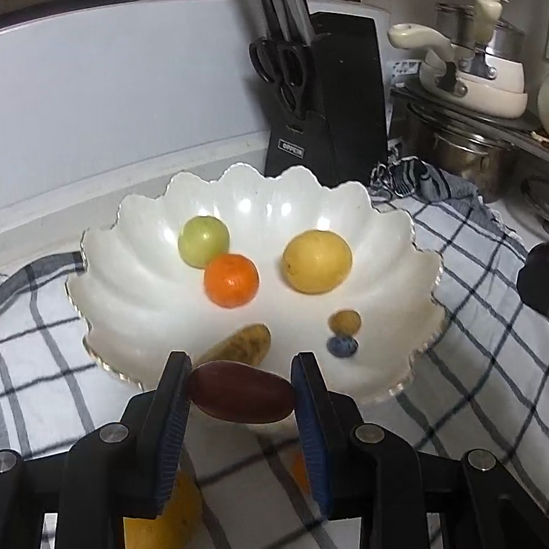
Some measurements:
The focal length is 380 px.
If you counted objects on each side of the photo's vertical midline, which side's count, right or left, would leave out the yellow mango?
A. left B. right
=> B
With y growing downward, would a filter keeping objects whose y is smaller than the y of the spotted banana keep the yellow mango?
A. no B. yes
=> A
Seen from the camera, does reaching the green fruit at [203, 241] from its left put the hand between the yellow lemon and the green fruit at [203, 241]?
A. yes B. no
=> B
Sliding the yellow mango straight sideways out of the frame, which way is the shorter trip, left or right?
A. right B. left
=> B
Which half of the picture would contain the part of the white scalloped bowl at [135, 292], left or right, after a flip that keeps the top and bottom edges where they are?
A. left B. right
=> B
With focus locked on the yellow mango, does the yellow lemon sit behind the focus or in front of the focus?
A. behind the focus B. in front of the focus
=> A
